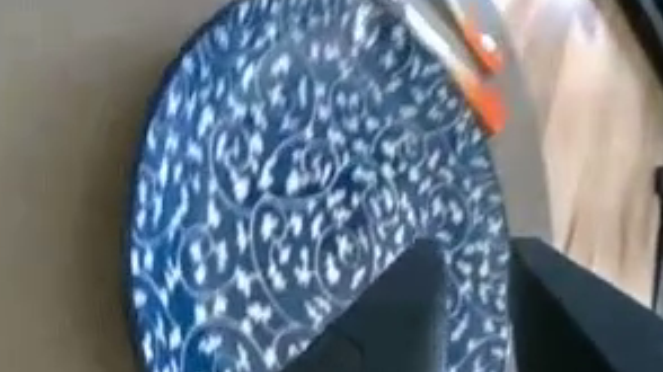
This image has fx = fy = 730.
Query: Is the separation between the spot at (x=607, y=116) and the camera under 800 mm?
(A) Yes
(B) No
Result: (A) Yes
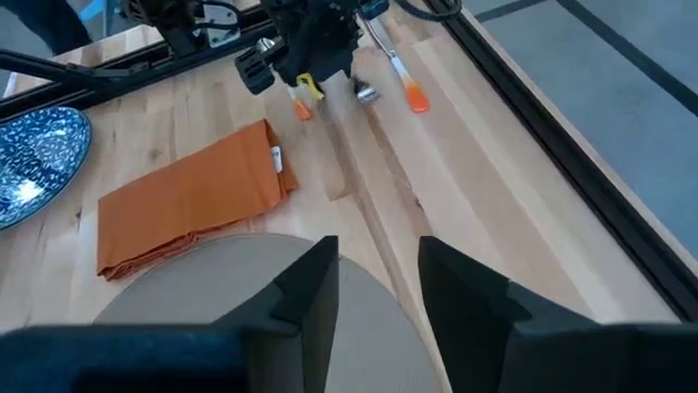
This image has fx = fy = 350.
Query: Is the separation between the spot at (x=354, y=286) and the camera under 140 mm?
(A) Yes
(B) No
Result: (B) No
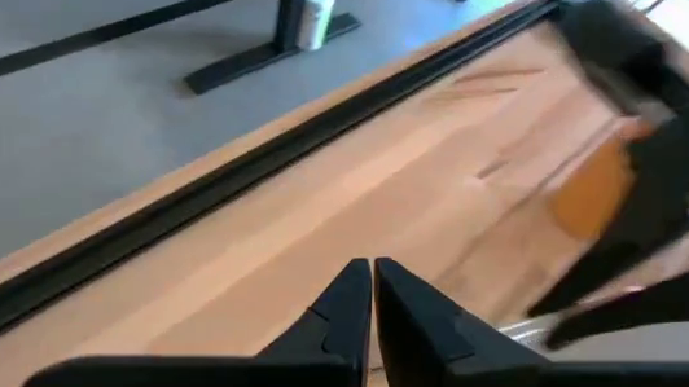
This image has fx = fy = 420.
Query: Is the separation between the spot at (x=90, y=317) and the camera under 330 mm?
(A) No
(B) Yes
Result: (B) Yes
